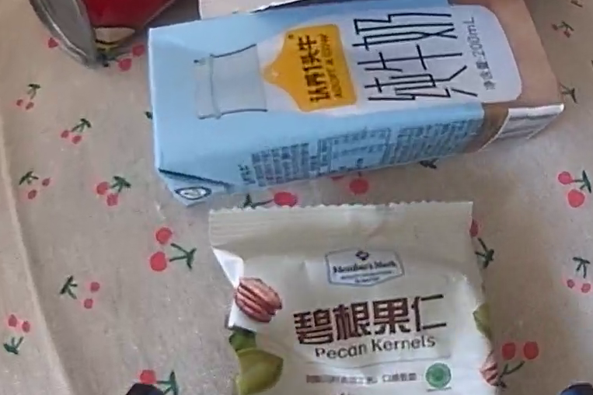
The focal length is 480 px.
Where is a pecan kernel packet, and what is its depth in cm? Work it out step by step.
Position in the image: (357, 313)
Endpoints: (235, 388), (489, 352)
Span in pixels = sqrt((489 - 235)^2 + (388 - 352)^2) = 257 px
Physical span ≈ 7.0 cm
Depth = focal length * physical span / span in pixels = 480 * 7.0 / 257 = 13.1 cm
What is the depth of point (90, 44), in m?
0.133
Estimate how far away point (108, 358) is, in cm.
12.9
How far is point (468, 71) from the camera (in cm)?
12.8
